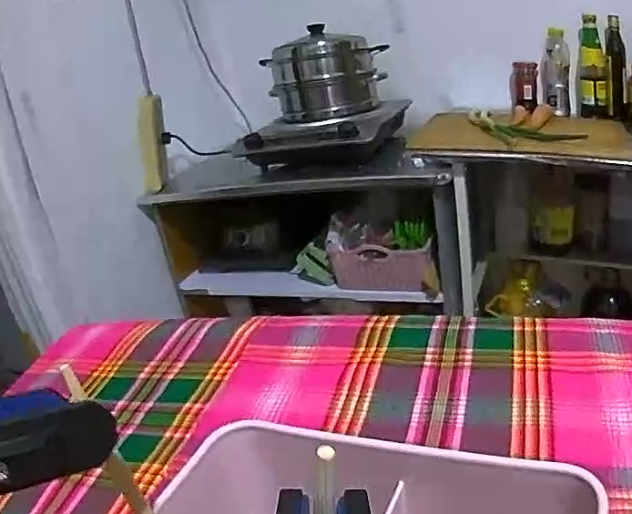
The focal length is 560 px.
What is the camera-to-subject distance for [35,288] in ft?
3.710

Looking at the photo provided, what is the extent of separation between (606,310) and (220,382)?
1.203 metres

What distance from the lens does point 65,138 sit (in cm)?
111.1

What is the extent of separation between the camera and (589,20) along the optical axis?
3.791 ft

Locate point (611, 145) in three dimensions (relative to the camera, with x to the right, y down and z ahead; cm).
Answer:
(54.0, -22.9, 92.9)

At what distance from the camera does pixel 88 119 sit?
45.74 inches

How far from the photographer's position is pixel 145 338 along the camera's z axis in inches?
23.39

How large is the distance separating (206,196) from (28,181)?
1.304 ft

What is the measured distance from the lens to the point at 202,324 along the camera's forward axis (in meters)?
0.598

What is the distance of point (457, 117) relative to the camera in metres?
1.243

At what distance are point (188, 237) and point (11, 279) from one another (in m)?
0.467

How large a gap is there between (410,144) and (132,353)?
706 mm

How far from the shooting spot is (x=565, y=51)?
4.011ft

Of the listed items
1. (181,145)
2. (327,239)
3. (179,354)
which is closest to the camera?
(179,354)

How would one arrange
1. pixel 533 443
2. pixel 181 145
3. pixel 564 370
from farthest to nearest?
pixel 181 145 > pixel 564 370 > pixel 533 443

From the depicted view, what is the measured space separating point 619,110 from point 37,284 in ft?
4.588

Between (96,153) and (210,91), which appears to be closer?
(96,153)

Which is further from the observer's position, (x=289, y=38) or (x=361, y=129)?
(x=289, y=38)

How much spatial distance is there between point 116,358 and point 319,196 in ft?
3.023

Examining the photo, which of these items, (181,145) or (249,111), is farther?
(249,111)

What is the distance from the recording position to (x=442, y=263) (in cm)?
111.5

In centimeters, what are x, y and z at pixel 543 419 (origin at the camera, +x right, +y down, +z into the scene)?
(16.6, 11.3, 37.2)

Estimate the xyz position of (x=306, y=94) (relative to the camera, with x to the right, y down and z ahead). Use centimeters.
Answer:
(-2.1, -36.8, 123.0)
